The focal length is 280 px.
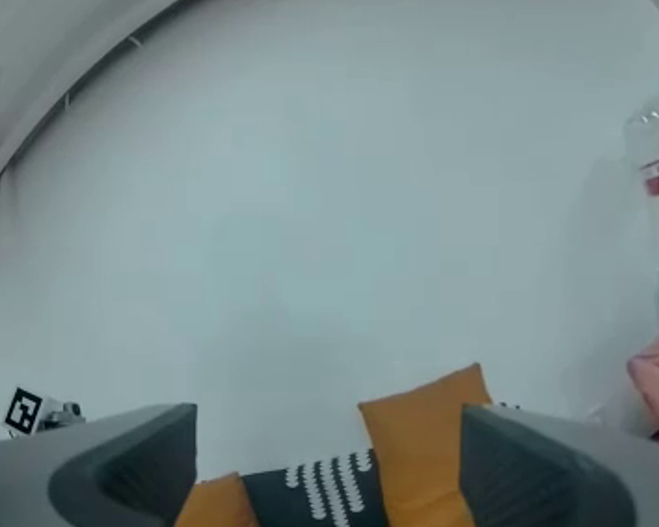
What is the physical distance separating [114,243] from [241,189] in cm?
65.2

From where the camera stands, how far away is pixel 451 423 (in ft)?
2.23

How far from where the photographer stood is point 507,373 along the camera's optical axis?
771 millimetres

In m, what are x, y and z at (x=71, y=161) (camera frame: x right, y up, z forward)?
(-1.367, 0.561, 1.133)

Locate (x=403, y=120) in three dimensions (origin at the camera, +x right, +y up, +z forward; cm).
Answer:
(24.1, 46.9, 85.4)

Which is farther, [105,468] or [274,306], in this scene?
[274,306]

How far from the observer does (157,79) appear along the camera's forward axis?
3.429 feet

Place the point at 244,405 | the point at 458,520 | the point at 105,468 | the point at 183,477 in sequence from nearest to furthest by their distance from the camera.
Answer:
the point at 105,468
the point at 183,477
the point at 458,520
the point at 244,405

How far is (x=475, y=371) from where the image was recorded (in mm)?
755

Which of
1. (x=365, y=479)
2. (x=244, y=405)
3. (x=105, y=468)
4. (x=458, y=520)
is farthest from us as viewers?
(x=244, y=405)

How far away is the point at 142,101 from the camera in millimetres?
1053

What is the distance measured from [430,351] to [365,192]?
531 millimetres

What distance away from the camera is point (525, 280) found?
2.538 feet

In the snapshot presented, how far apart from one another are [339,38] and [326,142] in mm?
448

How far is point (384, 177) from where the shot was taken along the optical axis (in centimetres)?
85.9

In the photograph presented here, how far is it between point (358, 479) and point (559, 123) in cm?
135.8

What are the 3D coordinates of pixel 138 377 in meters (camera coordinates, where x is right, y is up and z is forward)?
(-0.805, -0.477, 0.995)

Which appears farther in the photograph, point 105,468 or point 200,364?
point 200,364

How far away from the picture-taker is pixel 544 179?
30.27 inches

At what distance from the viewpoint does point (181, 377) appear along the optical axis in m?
0.96

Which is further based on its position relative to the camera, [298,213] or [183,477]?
[298,213]

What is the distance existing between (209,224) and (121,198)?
0.50 meters

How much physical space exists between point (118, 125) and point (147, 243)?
644mm
